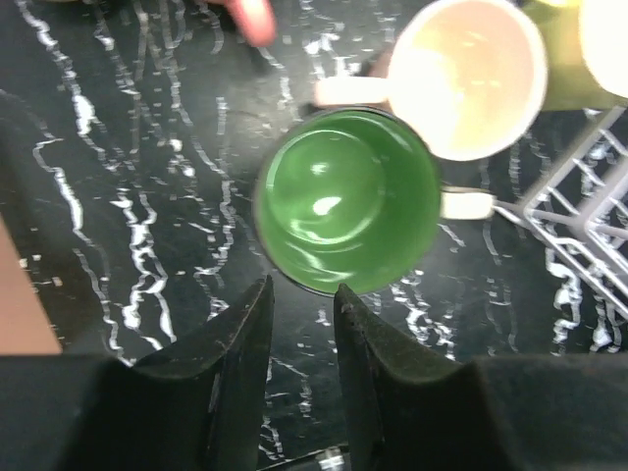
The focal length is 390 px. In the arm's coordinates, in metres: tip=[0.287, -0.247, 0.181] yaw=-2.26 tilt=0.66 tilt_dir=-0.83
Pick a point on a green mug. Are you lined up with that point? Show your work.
Green mug: at (349, 198)
Spot straight below the gripper: (285, 219)
Error right in the image ≈ 0.051 m
Error up in the image ≈ 0.016 m
Image right, in the arm's axes = (cos(yaw), sin(yaw)) = (cos(-2.26), sin(-2.26)) = (-0.636, -0.772)
Image up, in the arm's axes = (-sin(yaw), cos(yaw)) = (0.772, -0.636)
Move = error right × image right + error up × image up = 0.051 × (-0.636, -0.772) + 0.016 × (0.772, -0.636) = (-0.020, -0.050) m
Goal = tip + move = (0.287, -0.247) + (-0.020, -0.050) = (0.267, -0.297) m
Length of the move = √((-0.020)² + (-0.050)²) = 0.054 m
Lined up (within 0.02 m)? 0.054 ≥ 0.02, so no
